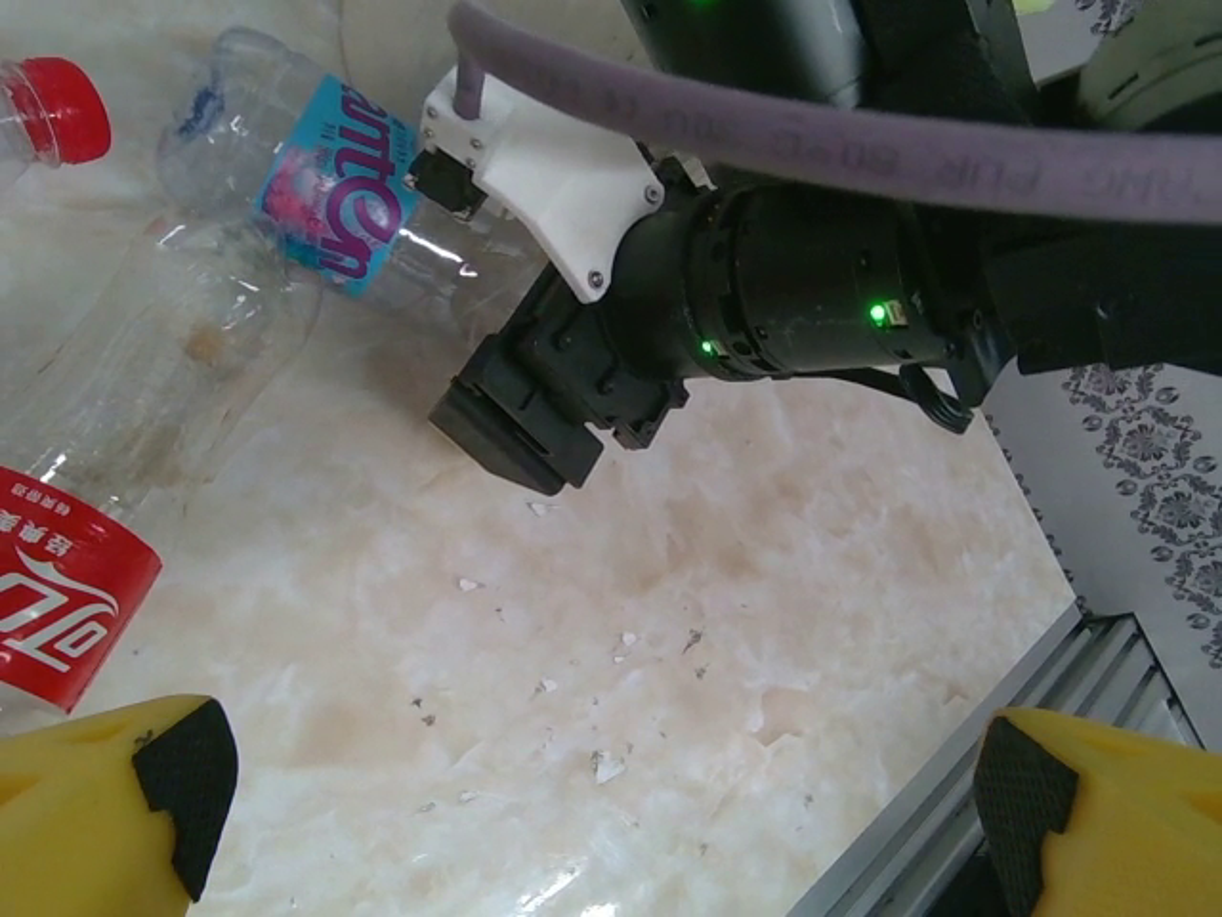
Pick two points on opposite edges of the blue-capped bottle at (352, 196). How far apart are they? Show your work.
Actual size ≈ 6.5 cm
Edges: (312, 266), (397, 119)
Size in pixels = √((397 − 312)² + (266 − 119)²) = 170 px
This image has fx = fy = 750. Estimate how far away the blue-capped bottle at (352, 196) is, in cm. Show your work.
Depth = focal length × actual size ÷ size in pixels = 750 × 6.5 ÷ 170 = 28.7 cm
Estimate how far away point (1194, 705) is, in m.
0.614
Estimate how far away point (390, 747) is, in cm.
27.1
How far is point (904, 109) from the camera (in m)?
0.157
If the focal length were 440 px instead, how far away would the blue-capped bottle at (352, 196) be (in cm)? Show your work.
Depth = focal length × actual size ÷ size in pixels = 440 × 6.5 ÷ 170 = 16.8 cm
